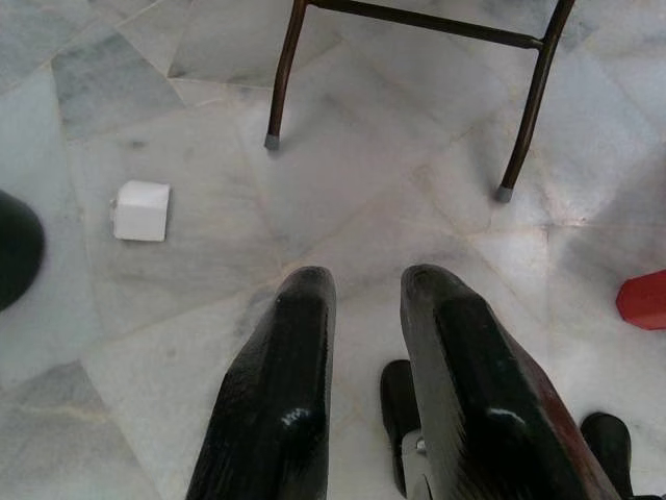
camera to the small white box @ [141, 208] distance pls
Roughly 28.9 inches
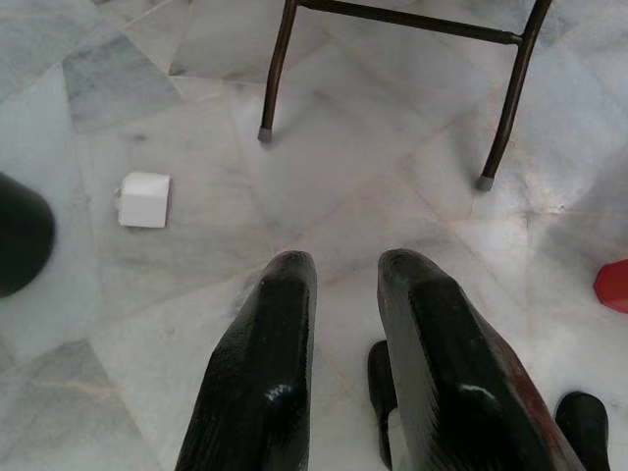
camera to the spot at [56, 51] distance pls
Roughly 34.2 inches
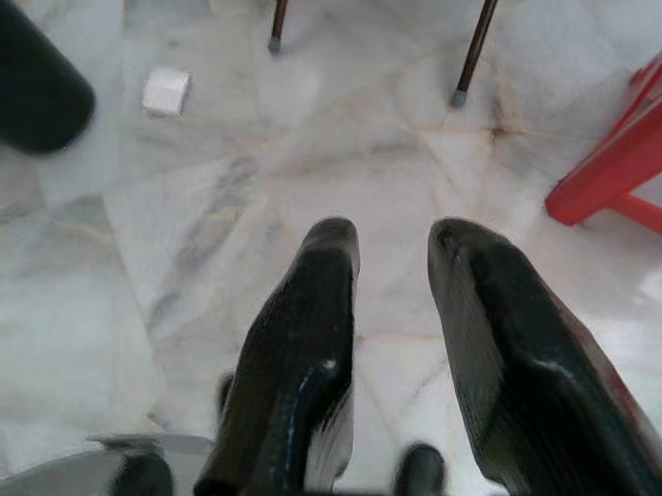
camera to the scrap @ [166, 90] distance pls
Roughly 35.7 inches
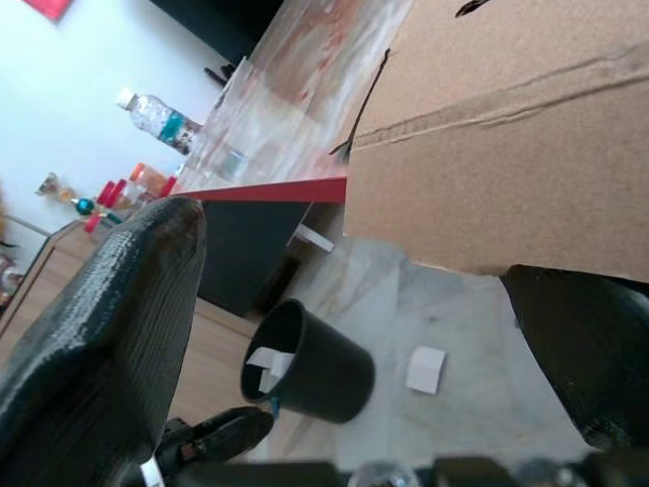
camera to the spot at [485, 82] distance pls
Roughly 3.3 inches
